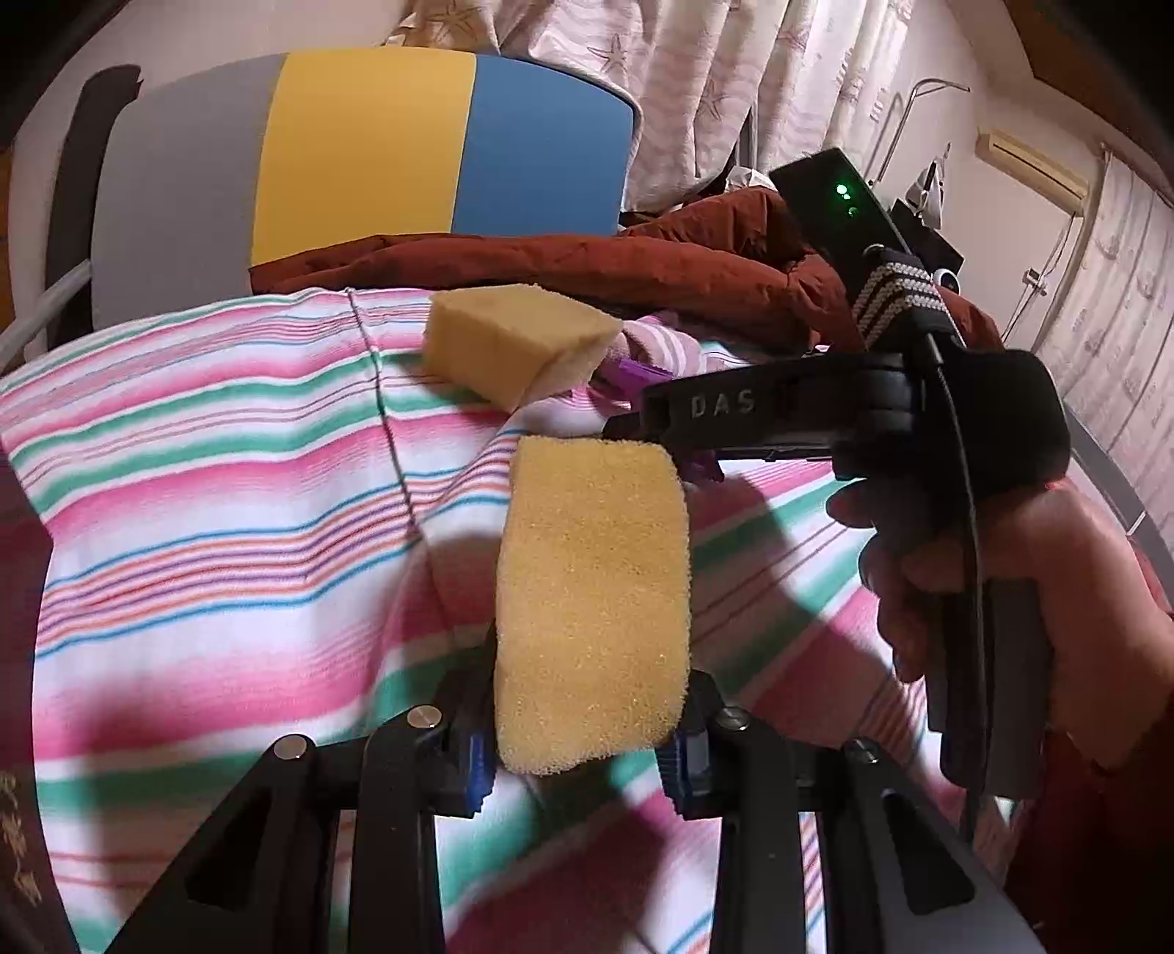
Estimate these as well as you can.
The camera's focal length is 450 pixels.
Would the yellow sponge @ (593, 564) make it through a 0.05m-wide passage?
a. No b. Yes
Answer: b.
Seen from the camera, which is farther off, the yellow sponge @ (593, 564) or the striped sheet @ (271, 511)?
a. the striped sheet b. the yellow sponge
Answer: a.
